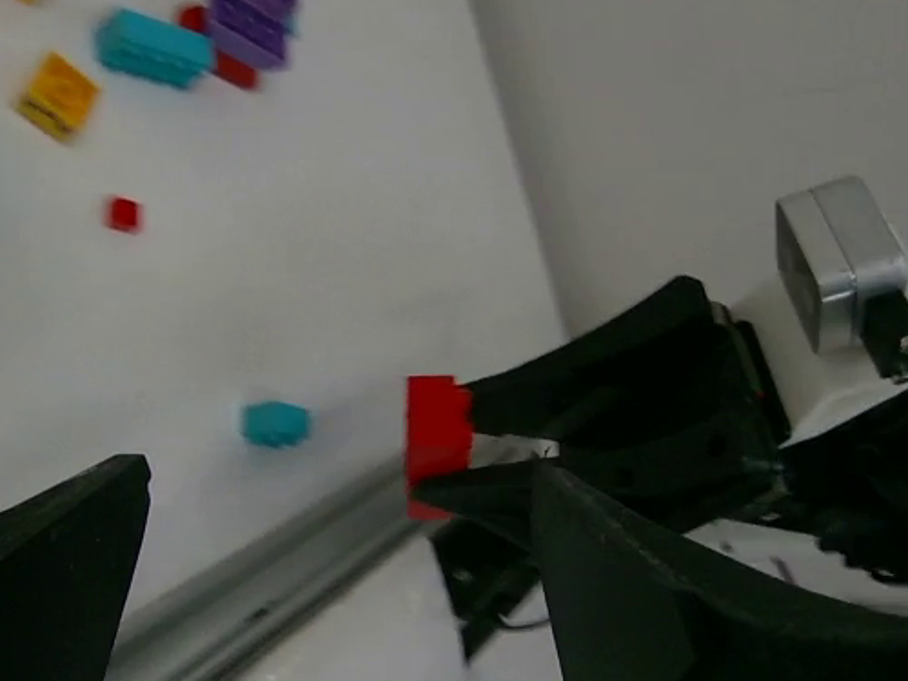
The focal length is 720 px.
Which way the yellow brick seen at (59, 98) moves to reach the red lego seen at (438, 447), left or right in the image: right.
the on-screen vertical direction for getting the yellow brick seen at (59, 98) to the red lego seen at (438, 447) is down
